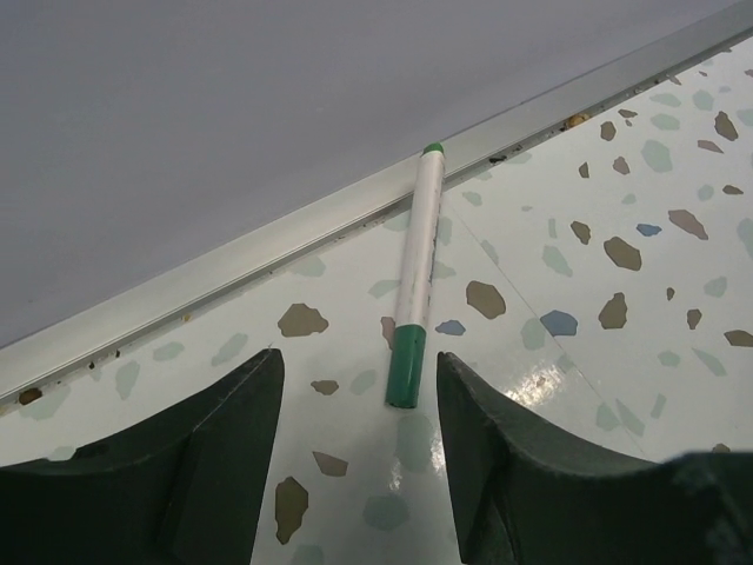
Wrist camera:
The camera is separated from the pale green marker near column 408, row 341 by 178 mm.
